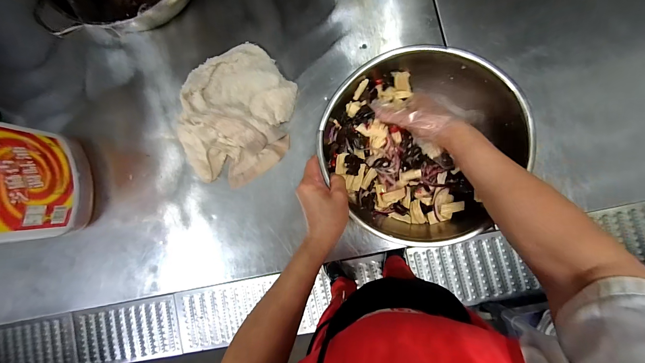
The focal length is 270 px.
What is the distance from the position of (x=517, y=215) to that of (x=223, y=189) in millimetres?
447

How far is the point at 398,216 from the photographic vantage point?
45.7 cm

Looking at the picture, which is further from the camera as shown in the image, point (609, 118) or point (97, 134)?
point (97, 134)

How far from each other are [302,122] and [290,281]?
0.945 feet

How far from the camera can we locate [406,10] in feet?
1.583

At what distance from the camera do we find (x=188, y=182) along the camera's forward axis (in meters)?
0.510

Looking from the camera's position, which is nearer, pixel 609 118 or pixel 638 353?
pixel 638 353

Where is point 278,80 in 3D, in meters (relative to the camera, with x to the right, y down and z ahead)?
(-0.076, -0.174, 0.476)

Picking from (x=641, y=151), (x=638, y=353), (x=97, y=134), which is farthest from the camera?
(x=97, y=134)

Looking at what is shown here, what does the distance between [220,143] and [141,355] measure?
126.8 centimetres

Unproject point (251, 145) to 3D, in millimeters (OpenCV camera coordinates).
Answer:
(-123, -62, 476)

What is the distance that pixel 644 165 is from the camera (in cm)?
43.8

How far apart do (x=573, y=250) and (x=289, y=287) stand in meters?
0.291

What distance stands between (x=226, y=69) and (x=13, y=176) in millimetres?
343

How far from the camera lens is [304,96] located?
0.507 meters

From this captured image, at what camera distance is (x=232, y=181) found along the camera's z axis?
1.656ft

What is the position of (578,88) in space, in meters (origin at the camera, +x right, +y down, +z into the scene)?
(0.421, -0.153, 0.452)

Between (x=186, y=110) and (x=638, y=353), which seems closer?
(x=638, y=353)

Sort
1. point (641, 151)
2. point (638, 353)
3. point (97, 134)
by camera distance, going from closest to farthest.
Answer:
point (638, 353), point (641, 151), point (97, 134)

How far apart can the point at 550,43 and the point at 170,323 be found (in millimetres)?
1590

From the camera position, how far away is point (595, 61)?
44.6cm

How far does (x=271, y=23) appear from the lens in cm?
49.9

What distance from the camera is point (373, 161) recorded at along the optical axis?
425 millimetres
